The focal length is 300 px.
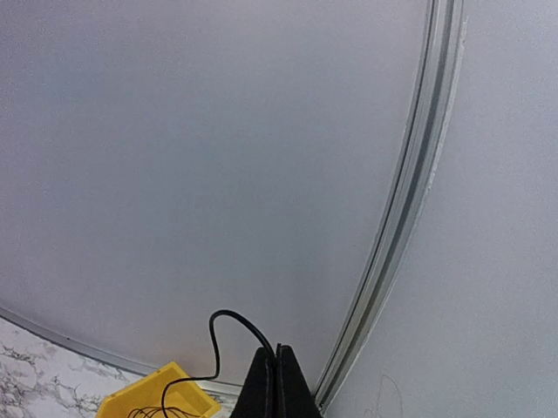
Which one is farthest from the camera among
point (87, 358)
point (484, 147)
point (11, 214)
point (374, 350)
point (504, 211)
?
point (87, 358)

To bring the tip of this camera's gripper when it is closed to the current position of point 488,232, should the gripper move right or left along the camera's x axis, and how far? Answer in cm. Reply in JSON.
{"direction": "right", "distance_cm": 16.7}

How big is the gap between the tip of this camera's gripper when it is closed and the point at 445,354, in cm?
20.6

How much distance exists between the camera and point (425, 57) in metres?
0.269

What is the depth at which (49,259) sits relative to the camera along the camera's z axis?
421 mm

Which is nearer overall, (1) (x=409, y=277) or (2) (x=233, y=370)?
(1) (x=409, y=277)

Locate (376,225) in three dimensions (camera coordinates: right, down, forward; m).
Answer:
(0.131, 0.023, 0.361)

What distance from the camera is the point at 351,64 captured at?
0.290m

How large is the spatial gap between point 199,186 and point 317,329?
0.913ft

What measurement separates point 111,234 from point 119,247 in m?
0.023

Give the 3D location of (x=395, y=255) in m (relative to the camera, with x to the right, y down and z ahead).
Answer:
(0.151, 0.059, 0.344)

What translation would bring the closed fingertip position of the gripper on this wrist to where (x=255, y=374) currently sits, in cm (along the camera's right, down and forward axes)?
(-0.6, -0.6, -1.9)

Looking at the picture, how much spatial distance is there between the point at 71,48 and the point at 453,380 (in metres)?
0.546

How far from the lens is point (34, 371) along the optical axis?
0.396 m

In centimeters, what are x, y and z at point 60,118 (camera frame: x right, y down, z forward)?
(-28.8, -12.0, 32.8)

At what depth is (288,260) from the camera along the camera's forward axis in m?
0.389

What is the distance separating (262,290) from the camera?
41.0 centimetres

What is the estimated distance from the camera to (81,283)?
1.424ft

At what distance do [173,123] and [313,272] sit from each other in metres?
0.258

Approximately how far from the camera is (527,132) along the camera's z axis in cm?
15.4

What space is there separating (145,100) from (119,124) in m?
0.046

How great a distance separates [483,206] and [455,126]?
0.313 feet

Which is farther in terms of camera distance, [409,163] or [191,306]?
[191,306]

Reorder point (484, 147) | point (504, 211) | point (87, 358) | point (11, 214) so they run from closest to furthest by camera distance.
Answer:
point (504, 211) → point (484, 147) → point (11, 214) → point (87, 358)

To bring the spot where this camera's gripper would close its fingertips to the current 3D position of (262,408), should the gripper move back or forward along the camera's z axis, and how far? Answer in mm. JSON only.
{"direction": "back", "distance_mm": 34}

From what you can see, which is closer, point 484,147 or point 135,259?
point 484,147

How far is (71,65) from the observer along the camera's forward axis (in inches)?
11.82
